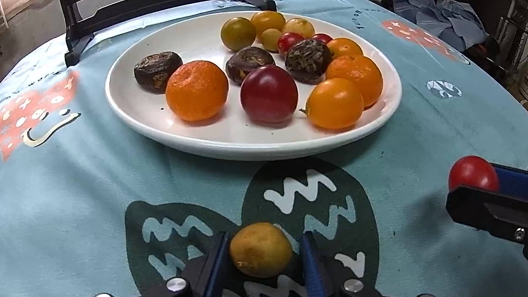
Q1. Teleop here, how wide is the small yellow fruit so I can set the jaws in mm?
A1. 27 mm.

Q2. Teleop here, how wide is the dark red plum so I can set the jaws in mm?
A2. 38 mm.

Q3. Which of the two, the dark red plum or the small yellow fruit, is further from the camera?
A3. The dark red plum.

